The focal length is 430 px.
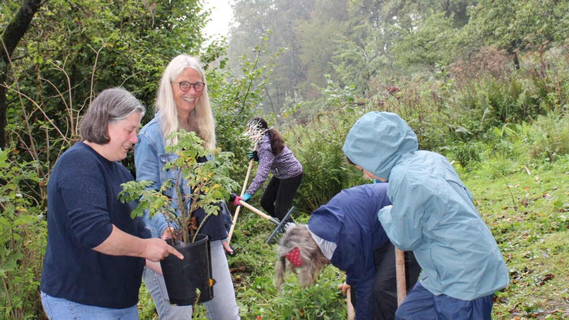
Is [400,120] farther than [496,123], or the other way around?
[496,123]

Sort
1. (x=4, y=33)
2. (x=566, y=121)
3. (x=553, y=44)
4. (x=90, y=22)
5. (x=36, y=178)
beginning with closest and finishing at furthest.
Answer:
(x=36, y=178)
(x=4, y=33)
(x=90, y=22)
(x=566, y=121)
(x=553, y=44)

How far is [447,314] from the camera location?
81.4 inches

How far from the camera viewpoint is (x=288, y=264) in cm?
276

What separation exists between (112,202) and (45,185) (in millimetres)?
2852

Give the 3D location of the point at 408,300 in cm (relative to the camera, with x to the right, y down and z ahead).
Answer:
(65, 74, 229)

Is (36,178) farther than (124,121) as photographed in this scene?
Yes

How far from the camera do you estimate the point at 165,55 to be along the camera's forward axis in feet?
21.9

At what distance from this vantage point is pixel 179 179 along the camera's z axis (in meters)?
2.50

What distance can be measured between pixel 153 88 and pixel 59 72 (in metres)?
1.20

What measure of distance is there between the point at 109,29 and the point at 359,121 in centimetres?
484

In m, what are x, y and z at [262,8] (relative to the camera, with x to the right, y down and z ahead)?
(-2.18, -15.37, 43.88)

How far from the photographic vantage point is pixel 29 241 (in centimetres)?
348

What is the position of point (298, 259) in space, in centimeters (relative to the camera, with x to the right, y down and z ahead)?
(9, 61, 265)

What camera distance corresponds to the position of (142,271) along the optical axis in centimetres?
217

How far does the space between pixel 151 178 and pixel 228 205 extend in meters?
4.63

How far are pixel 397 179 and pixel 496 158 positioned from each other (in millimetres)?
6166

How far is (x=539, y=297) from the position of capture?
133 inches

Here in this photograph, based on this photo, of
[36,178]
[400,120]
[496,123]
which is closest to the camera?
[400,120]

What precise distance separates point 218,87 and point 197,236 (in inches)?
163

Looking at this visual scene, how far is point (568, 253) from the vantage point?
12.4 feet

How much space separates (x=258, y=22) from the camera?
43562 mm
